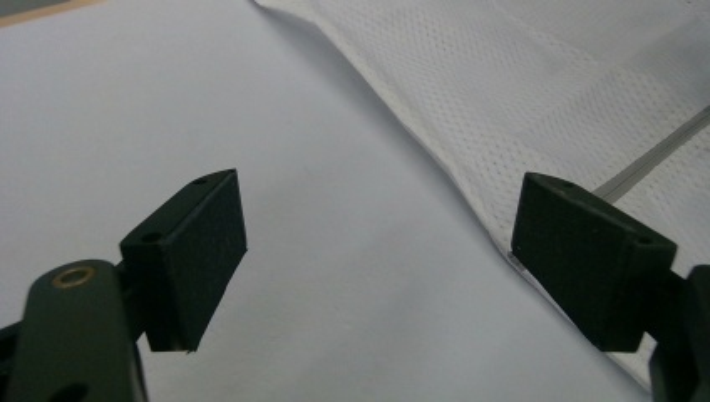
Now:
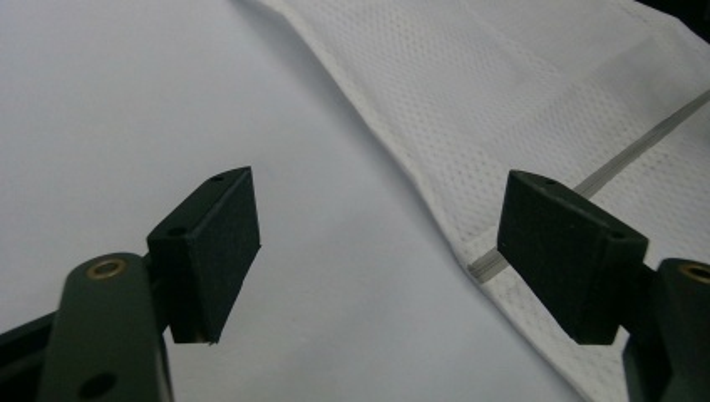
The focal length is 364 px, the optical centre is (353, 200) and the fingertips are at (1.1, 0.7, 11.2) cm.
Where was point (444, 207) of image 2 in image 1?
[480, 196]
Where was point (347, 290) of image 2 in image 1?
[387, 279]
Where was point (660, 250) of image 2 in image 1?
out of view
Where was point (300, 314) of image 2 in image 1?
[341, 302]
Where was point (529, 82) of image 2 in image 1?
[564, 72]
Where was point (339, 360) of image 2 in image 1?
[381, 348]
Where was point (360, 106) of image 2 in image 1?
[393, 104]
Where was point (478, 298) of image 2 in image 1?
[521, 286]
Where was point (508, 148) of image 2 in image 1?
[544, 137]
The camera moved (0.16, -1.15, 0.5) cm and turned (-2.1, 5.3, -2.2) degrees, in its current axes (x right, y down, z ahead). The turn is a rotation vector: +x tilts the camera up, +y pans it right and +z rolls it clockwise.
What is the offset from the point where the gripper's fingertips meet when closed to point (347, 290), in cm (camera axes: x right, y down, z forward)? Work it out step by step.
Match in image 1: (387, 279)
Lens distortion: small
Without the rotation = (387, 279) rotated by (2.1, -5.3, 2.2) degrees = (350, 265)
Shift in y = 265 - 290 = -25 px
Pixels from centre = 265 - 200 = 65 px
Depth = (focal length * move down - pixels from centre * move ahead) / shift = (364 * (-1.15) - 65 * 0.5) / (-25) = (-418.6 - 32.5) / (-25) = -451.1 / (-25) = 18.0 cm
Right of the camera = (x - centre x) * depth / focal length = (347 - 353) * 18.0 / 364 = -0.3 cm
Down from the camera = (y - centre y) * depth / focal length = (290 - 200) * 18.0 / 364 = 4.5 cm
Offset = (right, down, depth) - fingertips = (-0.3, 4.5, 18.0) - (1.1, 0.7, 11.2) = (-1.4, 3.8, 6.8) cm
Between the fingers? no
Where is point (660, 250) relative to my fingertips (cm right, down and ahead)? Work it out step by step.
Match in image 1: out of view, so can't triangulate
Depth by eye: about 22.2 cm
Right of the camera: about 19.0 cm
Down from the camera: about 3.1 cm
Offset = (right, down, depth) - fingertips = (19.0, 3.1, 22.2) - (1.1, 0.7, 11.2) = (17.9, 2.4, 11.0) cm
Between the fingers? no
